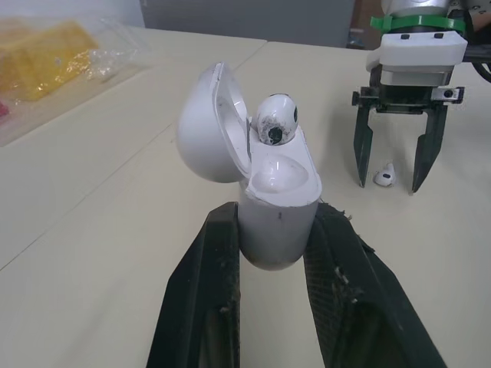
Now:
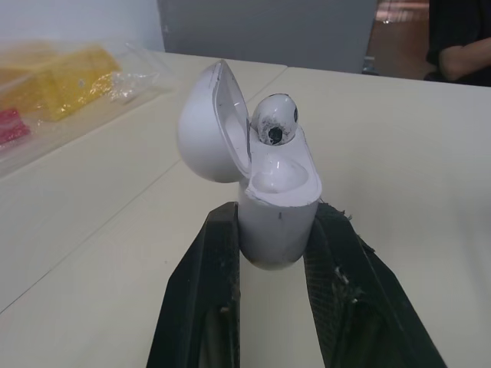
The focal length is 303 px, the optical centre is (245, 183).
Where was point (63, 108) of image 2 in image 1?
[40, 87]
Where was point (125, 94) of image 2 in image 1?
[103, 72]
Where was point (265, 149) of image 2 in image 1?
moved
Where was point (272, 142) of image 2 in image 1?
moved
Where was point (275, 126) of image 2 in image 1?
moved
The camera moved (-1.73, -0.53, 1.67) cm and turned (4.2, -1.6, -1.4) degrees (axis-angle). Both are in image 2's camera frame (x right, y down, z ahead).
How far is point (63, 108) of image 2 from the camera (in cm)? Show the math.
In image 1: (40, 87)
Lens distortion: small
Corrected for the turn = (40, 87) rotated by (-4.2, 1.6, 1.4) degrees = (58, 108)
Disparity in x = 58 - 63 = -5 px, too small to triangulate
Estimated depth ~ 39.0 cm
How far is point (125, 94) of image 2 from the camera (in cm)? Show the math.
In image 1: (103, 72)
Lens distortion: small
Corrected for the turn = (103, 72) rotated by (-4.2, 1.6, 1.4) degrees = (119, 95)
Disparity in x = 119 - 125 = -6 px, too small to triangulate
Estimated depth ~ 43.8 cm
